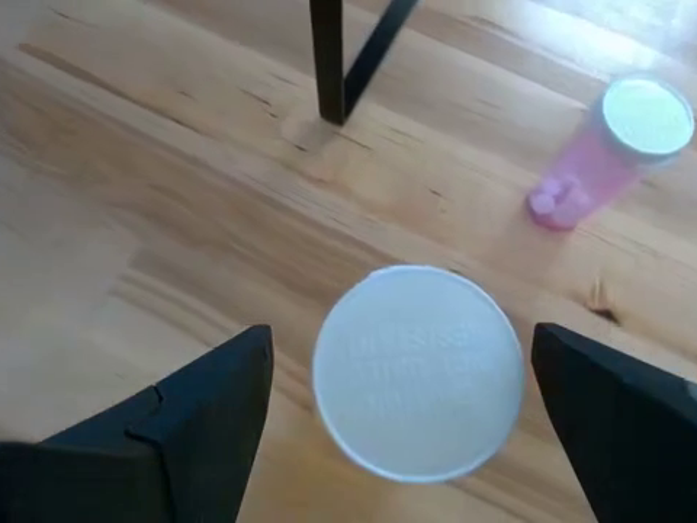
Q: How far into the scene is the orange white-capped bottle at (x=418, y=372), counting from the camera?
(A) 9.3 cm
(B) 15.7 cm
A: A
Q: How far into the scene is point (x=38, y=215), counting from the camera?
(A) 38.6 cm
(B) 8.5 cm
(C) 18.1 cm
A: C
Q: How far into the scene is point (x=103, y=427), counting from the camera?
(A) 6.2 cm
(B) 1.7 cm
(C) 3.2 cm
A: A
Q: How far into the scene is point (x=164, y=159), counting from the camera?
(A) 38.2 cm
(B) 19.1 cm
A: B
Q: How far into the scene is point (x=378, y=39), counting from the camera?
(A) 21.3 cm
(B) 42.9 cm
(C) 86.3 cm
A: A
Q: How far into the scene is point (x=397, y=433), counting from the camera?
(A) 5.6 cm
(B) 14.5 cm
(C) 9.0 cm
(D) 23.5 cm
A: C
